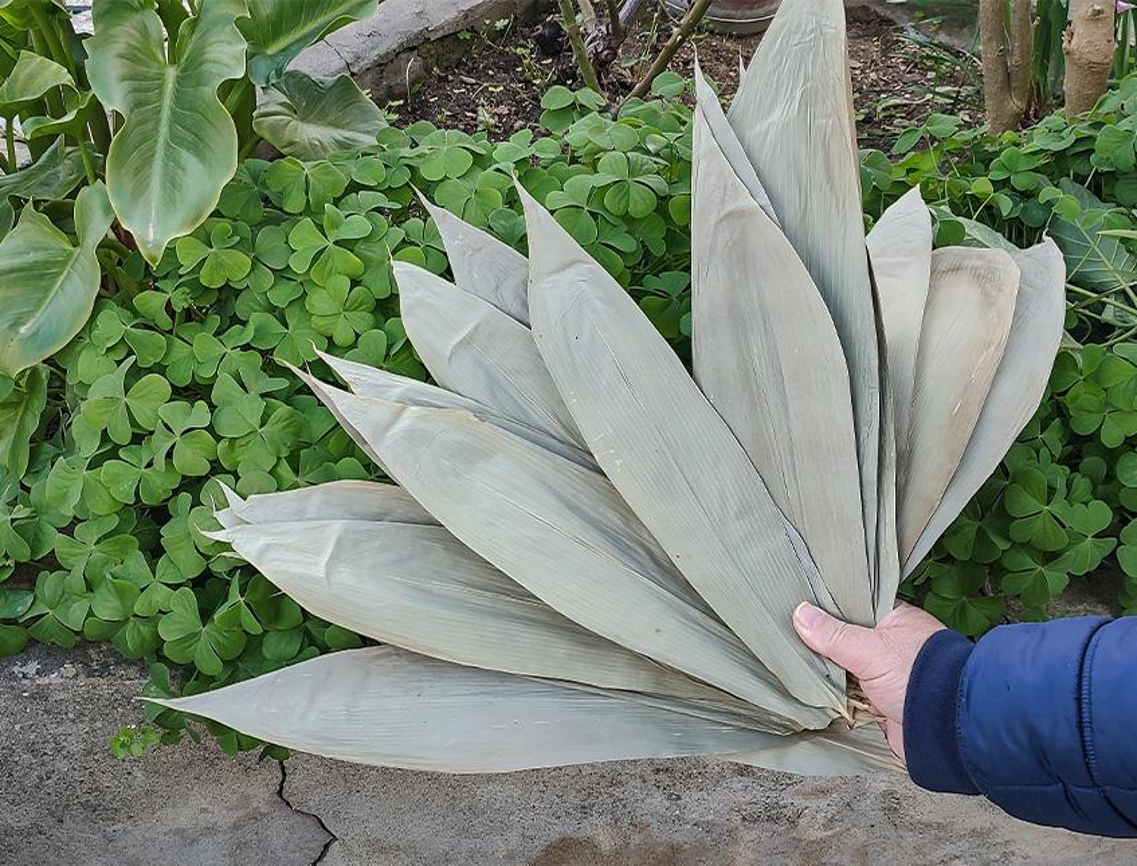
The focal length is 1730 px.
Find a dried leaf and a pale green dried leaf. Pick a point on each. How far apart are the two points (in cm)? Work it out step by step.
Dried leaf: at (670, 453), depth ≈ 116.8 cm
Pale green dried leaf: at (439, 604), depth ≈ 116.9 cm
Gap across the image ≈ 18.7 cm
Depth gap = 116.9 − 116.8 = 0.1 cm
Total distance = √(gap across the image² + depth gap²) = √(18.7² + 0.1²) = 18.7 cm
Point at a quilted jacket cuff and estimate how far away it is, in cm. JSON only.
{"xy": [937, 714], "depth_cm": 114.0}
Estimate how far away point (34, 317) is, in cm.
146.3
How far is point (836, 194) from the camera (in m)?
1.20
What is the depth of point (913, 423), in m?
1.22
